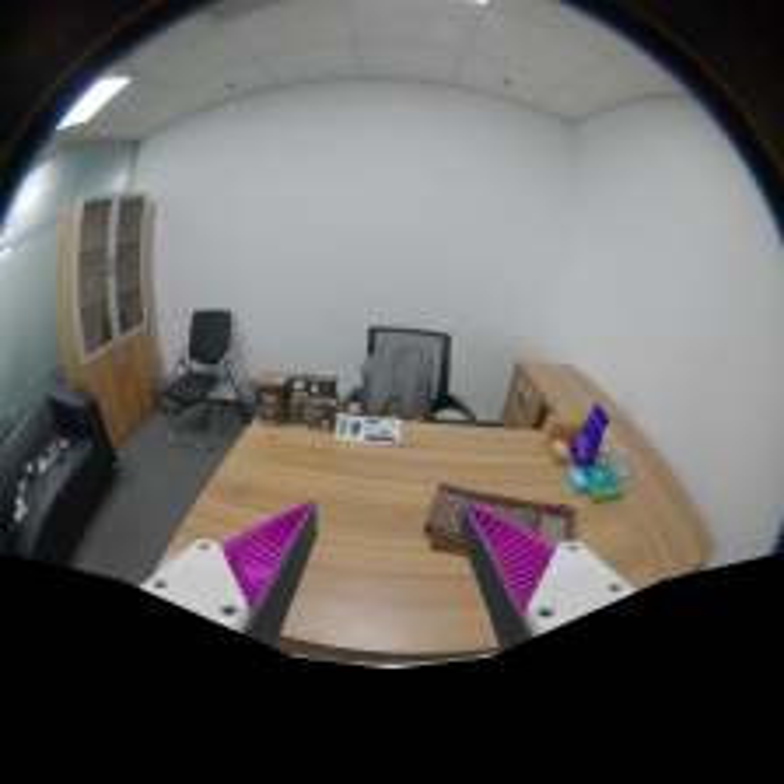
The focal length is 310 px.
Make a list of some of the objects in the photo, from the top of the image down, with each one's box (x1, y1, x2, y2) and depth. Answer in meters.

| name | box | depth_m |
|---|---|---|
| black office chair | [161, 312, 238, 452] | 1.844 |
| black office chair | [340, 326, 476, 424] | 1.496 |
| gray backpack | [360, 346, 434, 420] | 1.370 |
| wooden cabinet | [500, 364, 550, 430] | 1.470 |
| brown cardboard box | [256, 371, 290, 424] | 0.849 |
| brown cardboard box | [290, 396, 336, 430] | 0.884 |
| blue packet | [570, 402, 609, 466] | 0.828 |
| brown cardboard box | [542, 416, 581, 444] | 0.935 |
| green box | [581, 466, 626, 500] | 0.709 |
| blue packet | [567, 469, 588, 494] | 0.754 |
| brown woven basket | [424, 483, 578, 556] | 0.607 |

